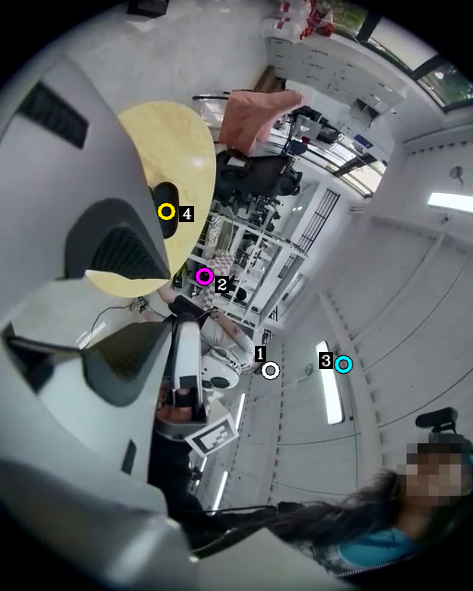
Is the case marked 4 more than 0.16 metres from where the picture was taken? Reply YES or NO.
YES
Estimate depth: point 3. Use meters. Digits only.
1.65
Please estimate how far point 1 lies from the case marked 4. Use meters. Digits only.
4.38
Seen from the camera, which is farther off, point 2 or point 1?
point 1
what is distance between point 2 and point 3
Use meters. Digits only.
2.91
